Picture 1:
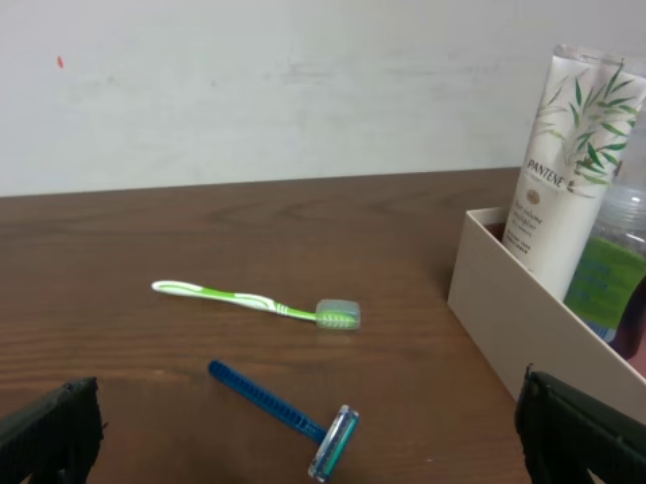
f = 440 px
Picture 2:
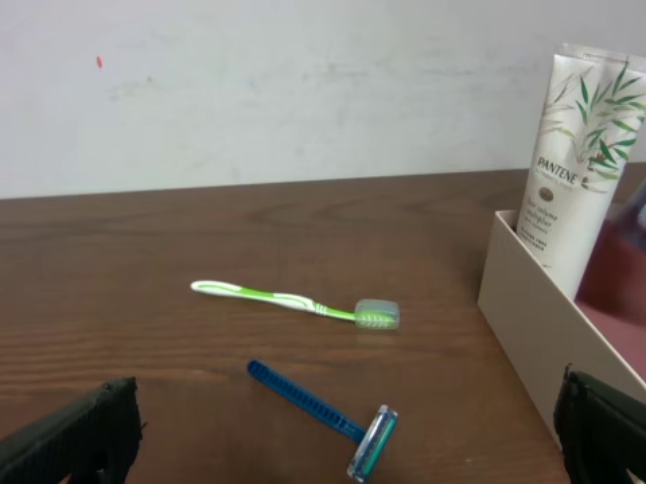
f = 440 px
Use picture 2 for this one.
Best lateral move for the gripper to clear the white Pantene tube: left.
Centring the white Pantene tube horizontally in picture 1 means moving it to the left.
